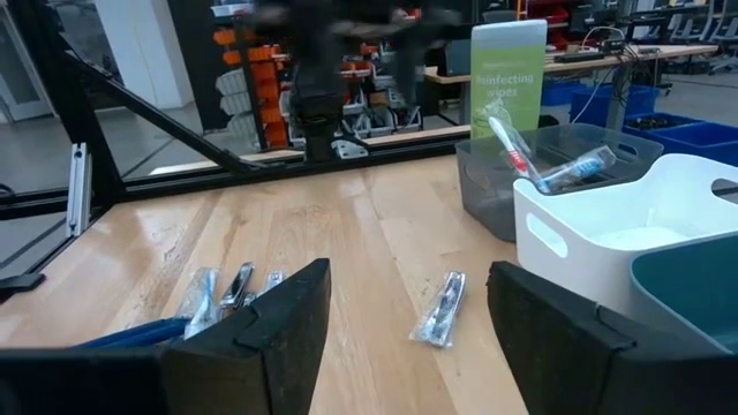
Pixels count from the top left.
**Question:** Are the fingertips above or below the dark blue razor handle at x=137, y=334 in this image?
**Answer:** above

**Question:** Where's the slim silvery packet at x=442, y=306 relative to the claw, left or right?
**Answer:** right

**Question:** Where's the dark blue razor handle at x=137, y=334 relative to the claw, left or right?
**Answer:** left

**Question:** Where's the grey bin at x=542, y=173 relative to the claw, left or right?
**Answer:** right

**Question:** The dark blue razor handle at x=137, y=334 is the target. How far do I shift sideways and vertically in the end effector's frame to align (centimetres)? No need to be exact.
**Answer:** 21 centimetres to the left and 15 centimetres down

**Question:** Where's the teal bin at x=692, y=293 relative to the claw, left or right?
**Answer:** right

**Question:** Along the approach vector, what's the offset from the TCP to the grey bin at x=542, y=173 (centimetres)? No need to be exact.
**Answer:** 32 centimetres

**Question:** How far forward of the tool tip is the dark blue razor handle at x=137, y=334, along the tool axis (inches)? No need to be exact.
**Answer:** 6 inches

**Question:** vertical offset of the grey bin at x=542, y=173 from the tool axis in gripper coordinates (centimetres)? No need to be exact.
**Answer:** 5 centimetres down

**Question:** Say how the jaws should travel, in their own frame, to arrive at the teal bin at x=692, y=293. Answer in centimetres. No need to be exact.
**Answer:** 21 centimetres to the right, 8 centimetres down and 12 centimetres forward

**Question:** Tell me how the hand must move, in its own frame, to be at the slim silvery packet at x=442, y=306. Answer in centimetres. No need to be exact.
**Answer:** 5 centimetres to the right, 14 centimetres down and 18 centimetres forward

